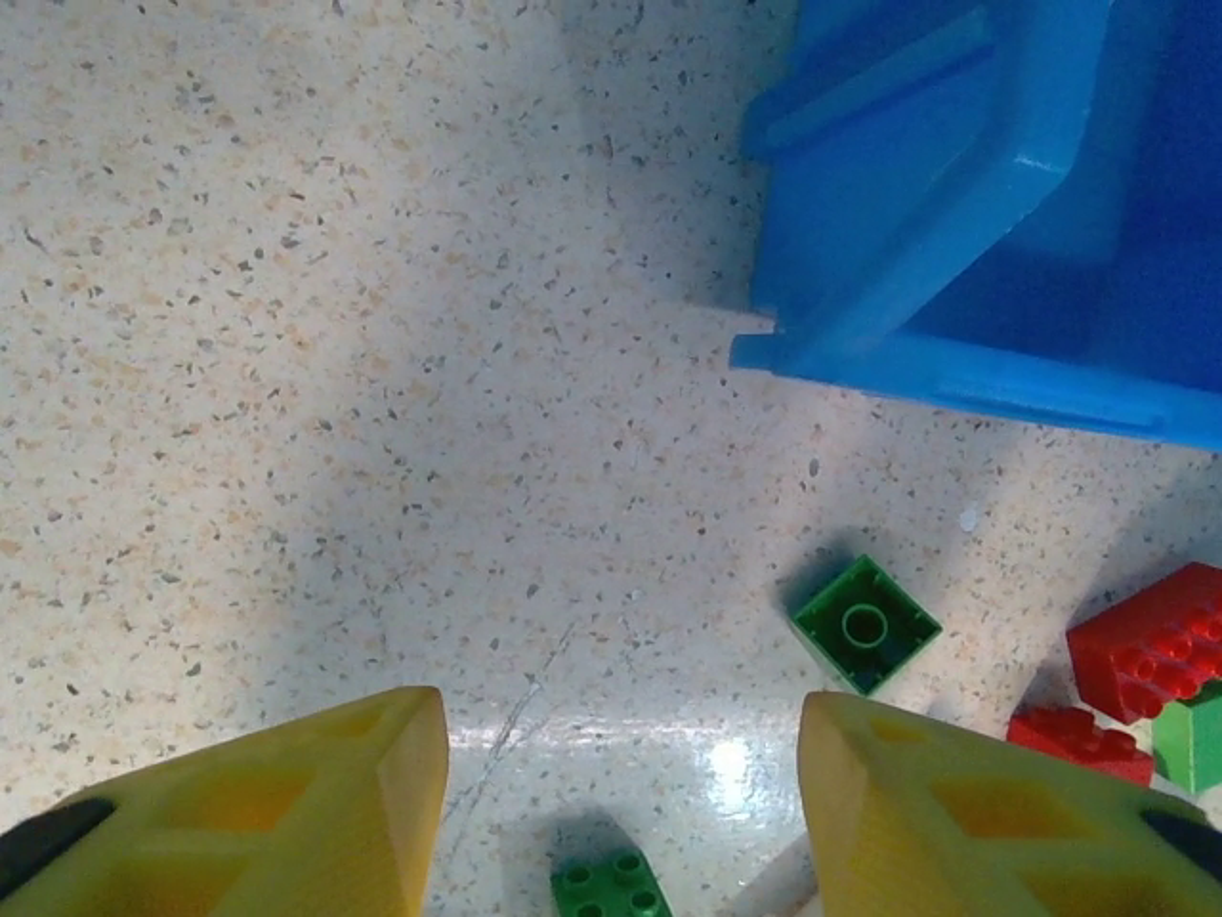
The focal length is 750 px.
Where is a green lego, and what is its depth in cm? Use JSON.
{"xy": [863, 621], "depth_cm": 22.7}
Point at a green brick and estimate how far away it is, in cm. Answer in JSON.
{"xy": [1190, 725], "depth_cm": 27.5}
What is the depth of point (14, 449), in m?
0.177
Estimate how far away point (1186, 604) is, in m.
0.264
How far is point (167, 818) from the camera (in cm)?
6.2
